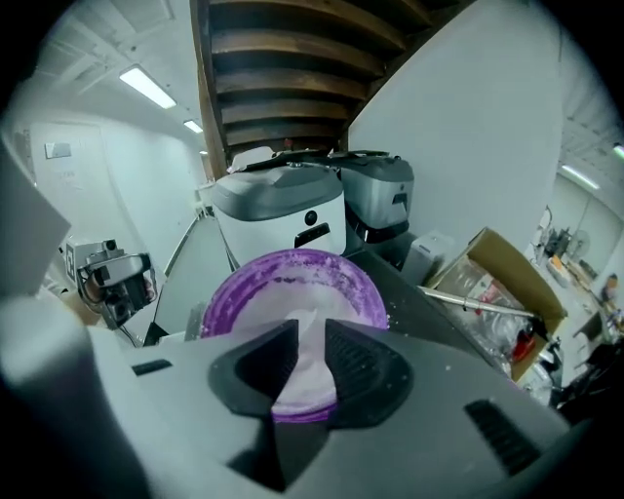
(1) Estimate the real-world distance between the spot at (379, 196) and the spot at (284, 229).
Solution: around 62.0 cm
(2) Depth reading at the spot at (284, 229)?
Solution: around 45.1 cm
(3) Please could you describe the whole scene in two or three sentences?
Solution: The photo shows a white-walled indoor workspace seen through a wide, round lens, with a purple tub in front of the gripper's black jaws. Behind it are two bulky grey and white units beneath a wooden staircase. An open cardboard box with clear plastic packaging is on the right, and other equipment is visible on the left and in the background.
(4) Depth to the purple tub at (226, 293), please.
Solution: around 14.6 cm
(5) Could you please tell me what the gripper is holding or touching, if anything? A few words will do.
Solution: Possibly the round tub between its jaws
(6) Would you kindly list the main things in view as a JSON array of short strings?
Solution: ["purple tub", "two grey and white bulky units", "wooden staircase", "open cardboard box", "clear plastic packaging", "ceiling lights", "white walls", "black gripper jaws"]
